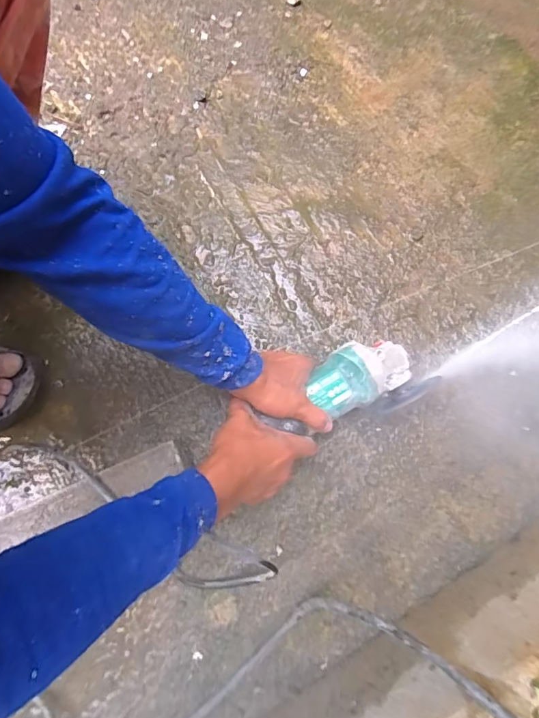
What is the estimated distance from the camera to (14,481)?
562 mm

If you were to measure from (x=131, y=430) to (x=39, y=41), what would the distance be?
17.05 inches

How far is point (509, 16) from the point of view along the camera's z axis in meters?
0.671

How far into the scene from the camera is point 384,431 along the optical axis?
22.77 inches

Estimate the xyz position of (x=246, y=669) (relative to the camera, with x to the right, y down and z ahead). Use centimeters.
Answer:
(-2.7, 33.2, 53.5)

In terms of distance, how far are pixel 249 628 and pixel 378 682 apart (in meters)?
0.148

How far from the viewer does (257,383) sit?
45.3cm

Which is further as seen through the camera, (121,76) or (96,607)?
(121,76)

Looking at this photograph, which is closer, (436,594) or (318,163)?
(436,594)

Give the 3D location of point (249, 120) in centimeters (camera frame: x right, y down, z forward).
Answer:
(-3.4, -39.1, 64.8)

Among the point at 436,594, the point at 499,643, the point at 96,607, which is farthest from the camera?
the point at 436,594

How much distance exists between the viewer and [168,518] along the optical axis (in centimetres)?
36.2

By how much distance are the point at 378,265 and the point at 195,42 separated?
0.500m

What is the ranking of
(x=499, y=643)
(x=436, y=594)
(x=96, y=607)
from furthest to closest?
(x=436, y=594), (x=499, y=643), (x=96, y=607)

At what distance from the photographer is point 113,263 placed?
0.313 meters

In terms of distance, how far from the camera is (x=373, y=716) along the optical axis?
16.78 inches

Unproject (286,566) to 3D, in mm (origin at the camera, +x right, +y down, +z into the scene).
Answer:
(18, 232, 548)

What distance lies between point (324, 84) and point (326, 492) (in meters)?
0.623

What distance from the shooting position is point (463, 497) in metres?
0.568

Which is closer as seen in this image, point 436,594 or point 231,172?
point 436,594

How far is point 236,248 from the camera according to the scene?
2.007 ft

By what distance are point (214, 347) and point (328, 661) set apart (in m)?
0.379

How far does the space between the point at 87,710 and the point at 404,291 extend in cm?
61.0
